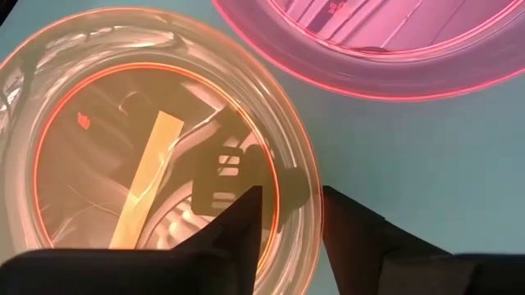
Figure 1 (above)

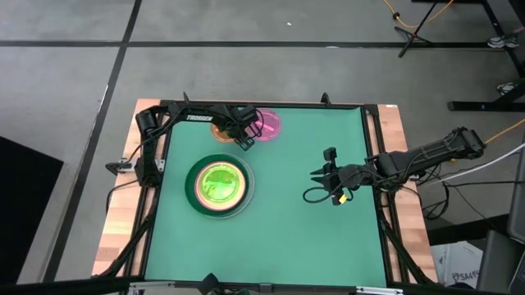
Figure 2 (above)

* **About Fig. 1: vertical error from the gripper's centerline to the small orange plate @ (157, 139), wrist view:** 0.8 inches up.
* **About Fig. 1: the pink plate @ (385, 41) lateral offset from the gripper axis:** 1.3 inches right.
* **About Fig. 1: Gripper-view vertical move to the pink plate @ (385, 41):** Up.
